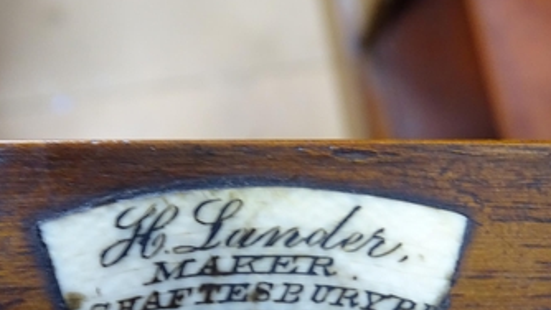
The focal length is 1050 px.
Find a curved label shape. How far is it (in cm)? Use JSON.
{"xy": [254, 259], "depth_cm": 10.3}
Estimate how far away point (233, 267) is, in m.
0.103
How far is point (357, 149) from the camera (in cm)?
10.4
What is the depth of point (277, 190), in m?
0.103
